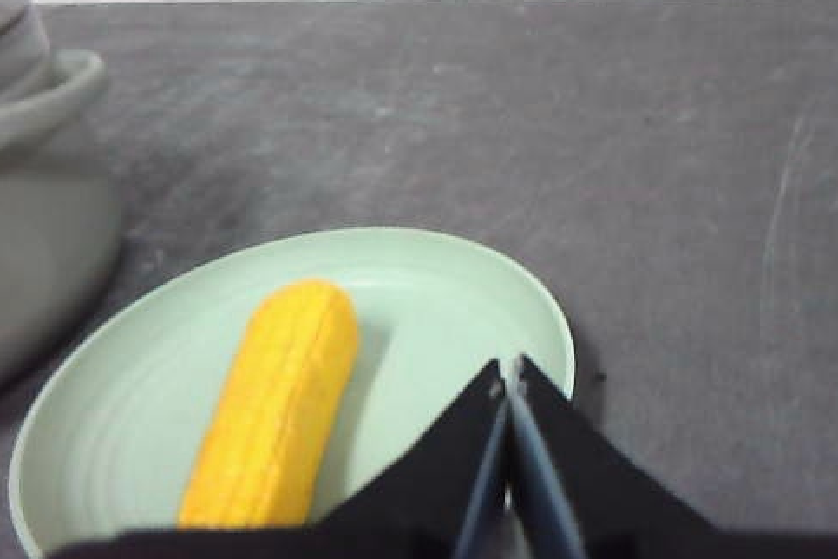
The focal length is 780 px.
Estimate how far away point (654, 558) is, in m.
0.056
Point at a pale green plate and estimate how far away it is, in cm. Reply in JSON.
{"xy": [445, 290], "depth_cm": 35.5}
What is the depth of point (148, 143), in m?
0.546
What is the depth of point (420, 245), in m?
0.366
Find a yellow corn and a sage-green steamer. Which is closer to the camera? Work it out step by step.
Yellow corn: at (276, 405), depth ≈ 26.1 cm
Sage-green steamer: at (0, 230), depth ≈ 29.9 cm
Comparison: 26.1 < 29.9
Closer: yellow corn
